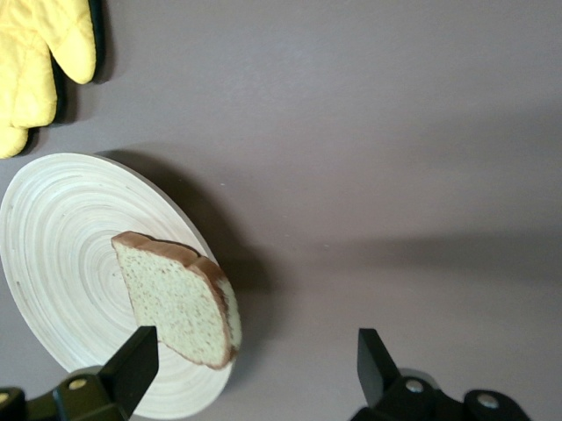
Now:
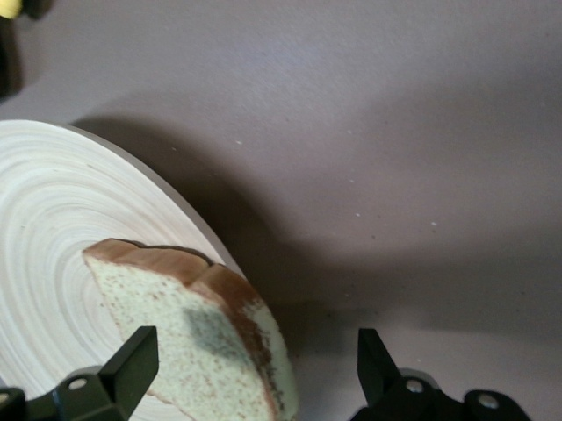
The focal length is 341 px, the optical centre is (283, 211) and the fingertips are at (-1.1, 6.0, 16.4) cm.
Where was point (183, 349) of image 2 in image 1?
[176, 304]
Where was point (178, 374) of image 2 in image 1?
[170, 320]
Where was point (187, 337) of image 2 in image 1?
[181, 296]
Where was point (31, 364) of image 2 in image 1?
[50, 313]
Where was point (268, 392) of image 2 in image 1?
[225, 327]
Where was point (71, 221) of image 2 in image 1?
[102, 216]
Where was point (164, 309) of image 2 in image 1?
[168, 279]
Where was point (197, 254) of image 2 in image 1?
[191, 249]
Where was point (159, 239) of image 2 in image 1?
[165, 236]
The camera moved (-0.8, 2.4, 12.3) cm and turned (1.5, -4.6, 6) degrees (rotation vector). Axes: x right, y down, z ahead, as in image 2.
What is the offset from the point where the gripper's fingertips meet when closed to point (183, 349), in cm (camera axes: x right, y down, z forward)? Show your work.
Match in image 1: (176, 304)
Lens distortion: small
Corrected for the turn = (176, 304) rotated by (-1.5, 4.6, -6) degrees = (215, 321)
Disparity in x = 215 - 183 = 32 px
Pixels from centre = 215 - 283 = -68 px
Depth = (focal length * move right - pixels from centre * move ahead) / disparity = (341 * (-0.8) - (-68) * 12.3) / 32 = (-272.8 - (-836.4)) / 32 = 563.6 / 32 = 17.6 cm
Right of the camera = (x - centre x) * depth / focal length = (183 - 283) * 17.6 / 341 = -5.2 cm
Down from the camera = (y - centre y) * depth / focal length = (349 - 211) * 17.6 / 341 = 7.1 cm
Offset = (right, down, depth) - fingertips = (-5.2, 7.1, 17.6) - (-1.1, 6.0, 16.4) = (-4.1, 1.1, 1.2) cm
Would closing now pinch that exact spot? maybe
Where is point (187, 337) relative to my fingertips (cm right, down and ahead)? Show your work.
Match in image 1: (181, 296)
Lens distortion: small
Corrected for the turn = (181, 296) rotated by (-1.5, 4.6, -6) degrees = (219, 312)
Disparity in x = 219 - 187 = 32 px
Pixels from centre = 219 - 283 = -64 px
Depth = (focal length * move right - pixels from centre * move ahead) / disparity = (341 * (-0.8) - (-64) * 12.3) / 32 = (-272.8 - (-787.2)) / 32 = 514.4 / 32 = 16.1 cm
Right of the camera = (x - centre x) * depth / focal length = (187 - 283) * 16.1 / 341 = -4.5 cm
Down from the camera = (y - centre y) * depth / focal length = (337 - 211) * 16.1 / 341 = 5.9 cm
Offset = (right, down, depth) - fingertips = (-4.5, 5.9, 16.1) - (-1.1, 6.0, 16.4) = (-3.4, -0.1, -0.3) cm
Would closing now pinch that exact spot? maybe
